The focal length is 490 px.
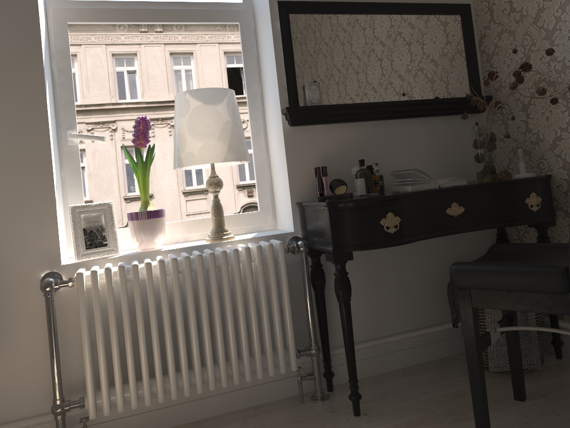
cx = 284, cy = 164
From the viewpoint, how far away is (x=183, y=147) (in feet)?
6.74

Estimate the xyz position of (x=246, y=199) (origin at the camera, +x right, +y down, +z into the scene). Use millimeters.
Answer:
(-188, 171, 2384)

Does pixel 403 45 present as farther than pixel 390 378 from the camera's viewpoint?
Yes

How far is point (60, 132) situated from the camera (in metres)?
2.16

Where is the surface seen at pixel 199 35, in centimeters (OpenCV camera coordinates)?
(-41, -62, 237)

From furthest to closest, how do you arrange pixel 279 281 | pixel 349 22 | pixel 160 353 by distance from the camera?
pixel 349 22
pixel 279 281
pixel 160 353

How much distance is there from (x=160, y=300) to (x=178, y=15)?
1307 millimetres

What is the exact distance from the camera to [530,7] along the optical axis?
224 cm

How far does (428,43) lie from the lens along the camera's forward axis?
2471 mm

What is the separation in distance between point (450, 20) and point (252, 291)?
66.2 inches

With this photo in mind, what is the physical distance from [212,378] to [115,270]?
21.6 inches

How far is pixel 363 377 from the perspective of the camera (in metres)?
2.22

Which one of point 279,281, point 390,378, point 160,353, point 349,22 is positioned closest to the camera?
point 160,353

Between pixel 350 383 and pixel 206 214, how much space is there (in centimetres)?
97

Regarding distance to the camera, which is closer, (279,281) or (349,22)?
(279,281)

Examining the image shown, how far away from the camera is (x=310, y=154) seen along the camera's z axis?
87.9 inches

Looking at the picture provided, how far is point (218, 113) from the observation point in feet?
6.75

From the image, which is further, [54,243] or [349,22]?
[349,22]

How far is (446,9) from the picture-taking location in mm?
2511

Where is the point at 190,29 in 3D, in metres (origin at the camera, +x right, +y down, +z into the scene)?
(-0.45, -0.65, 2.36)

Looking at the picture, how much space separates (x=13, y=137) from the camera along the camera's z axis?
1.86 m

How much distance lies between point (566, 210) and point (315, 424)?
140 cm

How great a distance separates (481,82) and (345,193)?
974 millimetres
